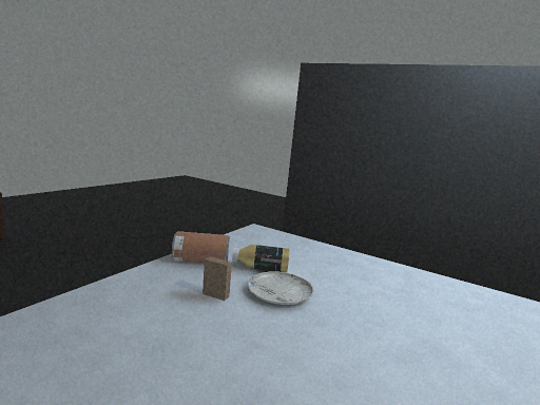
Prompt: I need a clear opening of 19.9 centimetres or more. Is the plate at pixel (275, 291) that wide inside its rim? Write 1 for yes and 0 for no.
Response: 0

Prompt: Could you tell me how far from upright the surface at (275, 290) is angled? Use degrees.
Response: 90

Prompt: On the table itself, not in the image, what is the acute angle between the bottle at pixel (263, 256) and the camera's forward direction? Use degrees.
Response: 88

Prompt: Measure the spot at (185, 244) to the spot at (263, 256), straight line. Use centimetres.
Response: 17.2

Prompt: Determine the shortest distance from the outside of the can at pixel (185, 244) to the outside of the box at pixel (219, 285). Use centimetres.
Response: 10.1

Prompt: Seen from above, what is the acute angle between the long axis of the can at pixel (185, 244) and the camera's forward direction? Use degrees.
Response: 86

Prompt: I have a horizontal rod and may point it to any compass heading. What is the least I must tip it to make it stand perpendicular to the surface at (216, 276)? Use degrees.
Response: 0

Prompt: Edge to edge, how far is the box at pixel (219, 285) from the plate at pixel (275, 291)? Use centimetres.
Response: 3.8

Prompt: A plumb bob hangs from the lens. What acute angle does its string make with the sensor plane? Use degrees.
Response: 13

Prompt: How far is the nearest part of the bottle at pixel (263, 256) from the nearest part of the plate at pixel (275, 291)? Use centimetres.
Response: 1.2

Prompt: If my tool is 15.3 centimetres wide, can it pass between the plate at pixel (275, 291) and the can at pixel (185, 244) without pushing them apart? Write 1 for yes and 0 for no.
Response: 0

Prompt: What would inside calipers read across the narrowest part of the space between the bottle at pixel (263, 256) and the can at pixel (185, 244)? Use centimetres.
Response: 1.0

